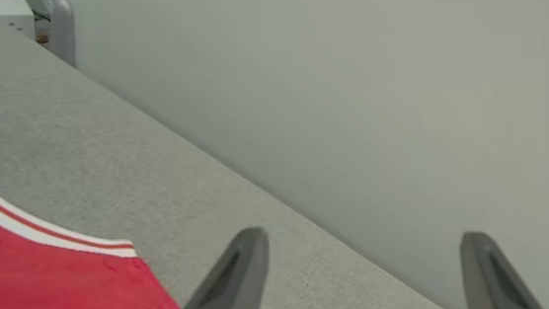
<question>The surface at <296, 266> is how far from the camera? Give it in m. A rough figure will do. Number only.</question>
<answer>0.34</answer>
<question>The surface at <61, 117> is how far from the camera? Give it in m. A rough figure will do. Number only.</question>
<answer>0.40</answer>
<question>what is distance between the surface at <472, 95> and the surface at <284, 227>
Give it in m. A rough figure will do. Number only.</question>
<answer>0.22</answer>
